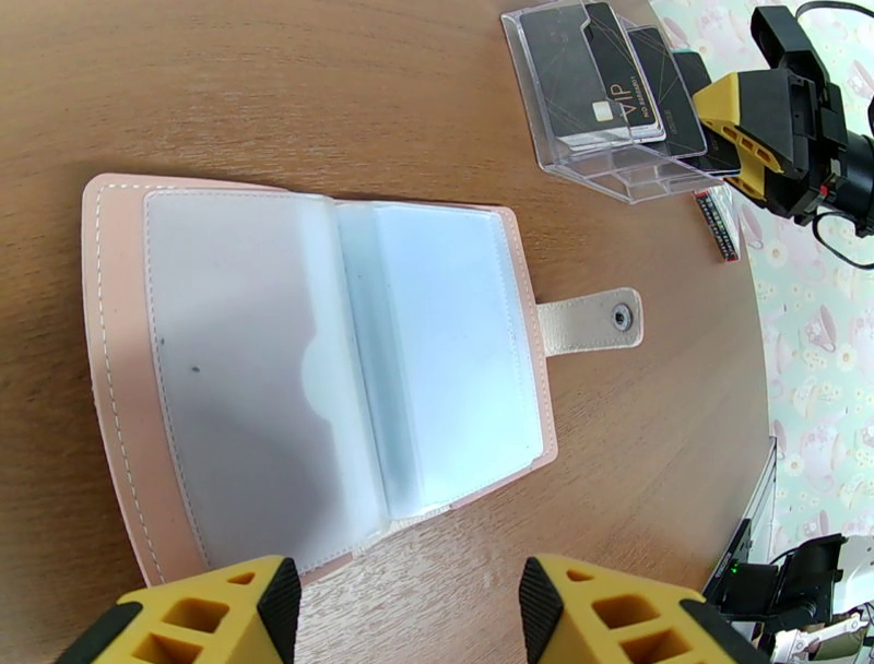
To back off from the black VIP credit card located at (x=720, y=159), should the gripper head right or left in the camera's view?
Left
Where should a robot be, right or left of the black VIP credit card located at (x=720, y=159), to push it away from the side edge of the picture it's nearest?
Right
